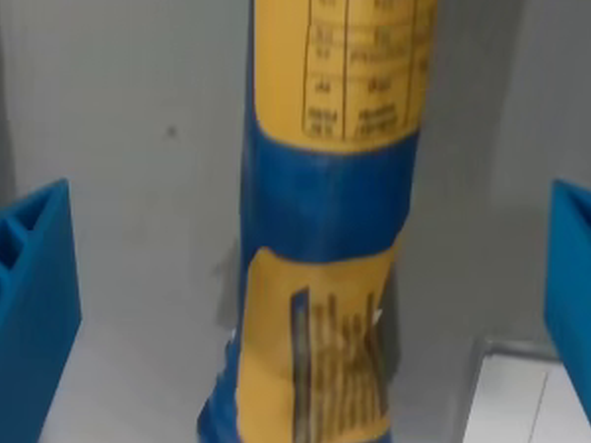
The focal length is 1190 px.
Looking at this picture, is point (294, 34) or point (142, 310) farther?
point (142, 310)

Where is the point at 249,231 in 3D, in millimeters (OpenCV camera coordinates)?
(-9, 2, 224)

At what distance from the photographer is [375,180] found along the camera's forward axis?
0.209m

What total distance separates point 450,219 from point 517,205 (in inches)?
0.55

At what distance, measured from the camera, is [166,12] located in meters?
0.230

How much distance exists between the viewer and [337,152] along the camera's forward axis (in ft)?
0.672

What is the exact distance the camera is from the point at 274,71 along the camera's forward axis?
0.204 m

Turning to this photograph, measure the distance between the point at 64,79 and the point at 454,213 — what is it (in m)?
0.084

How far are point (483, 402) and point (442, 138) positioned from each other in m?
0.063

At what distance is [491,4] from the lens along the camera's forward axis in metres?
0.227

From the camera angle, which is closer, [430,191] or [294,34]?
[294,34]

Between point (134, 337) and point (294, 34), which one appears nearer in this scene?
point (294, 34)

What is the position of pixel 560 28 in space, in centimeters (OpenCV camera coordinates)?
(5.1, -3.7, 22.8)

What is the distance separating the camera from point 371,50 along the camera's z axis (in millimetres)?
197

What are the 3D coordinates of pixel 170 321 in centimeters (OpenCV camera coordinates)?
(-2.7, 2.2, 25.9)

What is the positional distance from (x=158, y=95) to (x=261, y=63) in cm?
3.7

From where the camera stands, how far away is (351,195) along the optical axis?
0.209 metres

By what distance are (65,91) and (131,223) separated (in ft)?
0.102

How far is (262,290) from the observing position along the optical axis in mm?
222

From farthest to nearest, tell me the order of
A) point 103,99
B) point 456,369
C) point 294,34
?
point 456,369 → point 103,99 → point 294,34

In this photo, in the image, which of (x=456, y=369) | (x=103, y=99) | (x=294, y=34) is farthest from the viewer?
(x=456, y=369)

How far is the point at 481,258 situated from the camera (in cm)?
24.9
